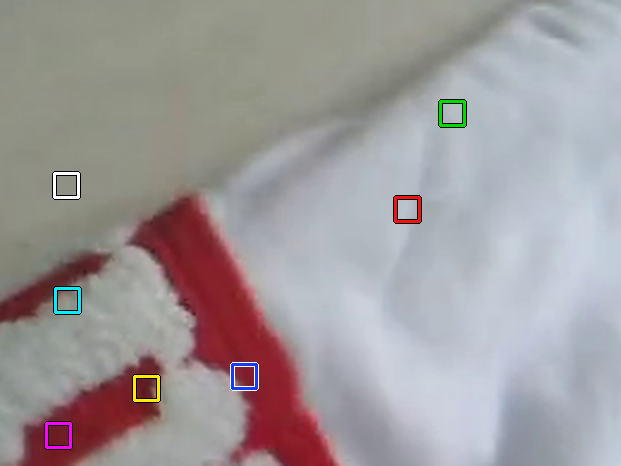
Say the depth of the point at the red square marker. Around 25.5 cm
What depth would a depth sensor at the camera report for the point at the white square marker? Around 24.8 cm
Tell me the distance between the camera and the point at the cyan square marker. Around 24.1 cm
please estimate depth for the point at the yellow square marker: Around 23.9 cm
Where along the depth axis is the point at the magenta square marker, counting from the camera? Around 23.5 cm
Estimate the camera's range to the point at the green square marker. Around 26.2 cm
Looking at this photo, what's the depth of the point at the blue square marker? Around 24.2 cm
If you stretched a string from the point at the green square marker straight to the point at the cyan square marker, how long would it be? Around 9.3 cm
